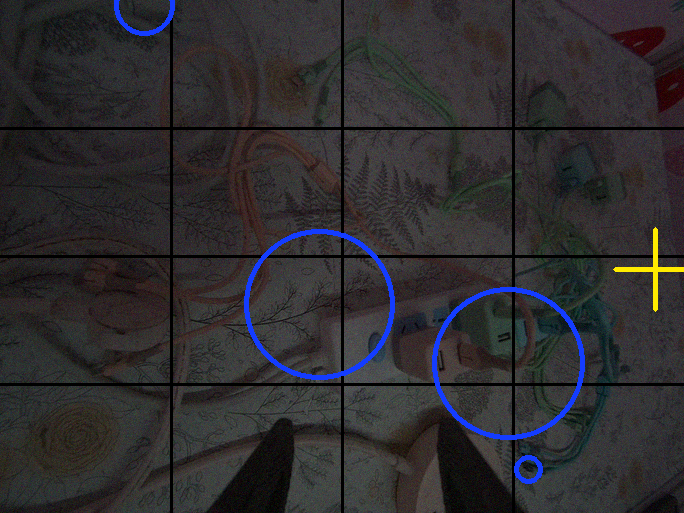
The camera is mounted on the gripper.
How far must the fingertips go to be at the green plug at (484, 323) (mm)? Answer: 153 mm.
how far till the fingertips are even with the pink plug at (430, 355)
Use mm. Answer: 83 mm.
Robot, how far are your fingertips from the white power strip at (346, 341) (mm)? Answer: 117 mm.
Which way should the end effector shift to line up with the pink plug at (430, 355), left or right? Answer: Right.
